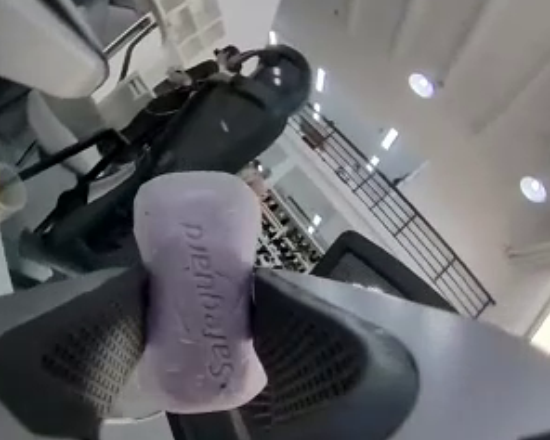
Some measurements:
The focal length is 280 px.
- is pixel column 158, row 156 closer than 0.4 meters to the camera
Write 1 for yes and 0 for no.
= 0
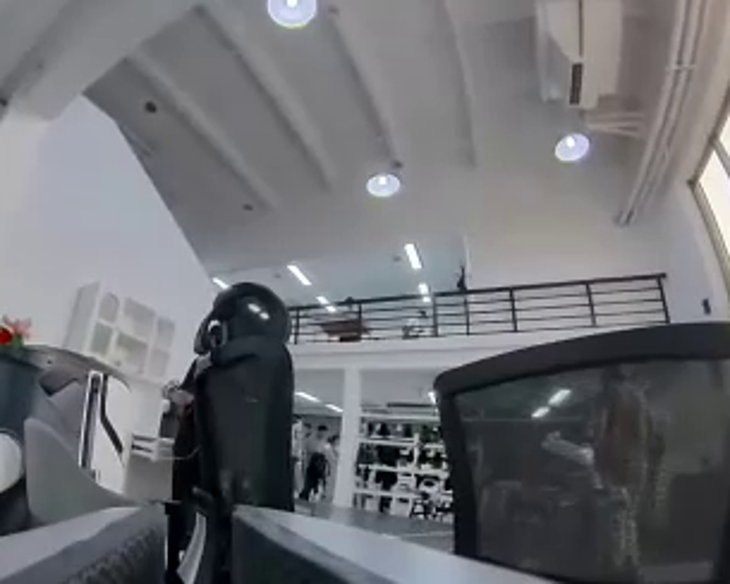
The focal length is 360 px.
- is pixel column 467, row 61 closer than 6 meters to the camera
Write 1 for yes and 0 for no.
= 1
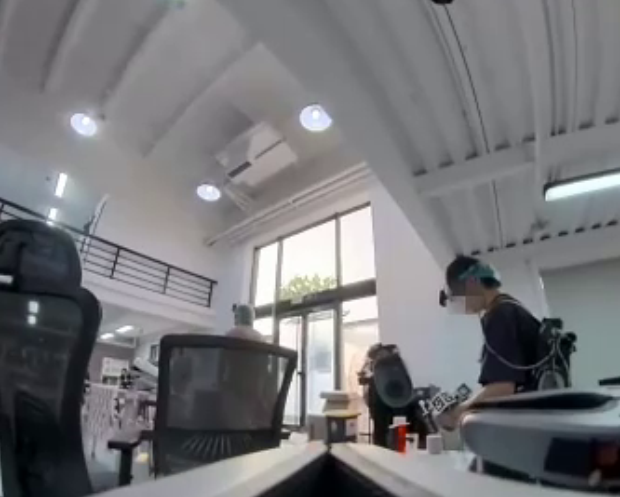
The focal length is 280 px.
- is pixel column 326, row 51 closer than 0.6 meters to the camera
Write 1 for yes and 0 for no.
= 0
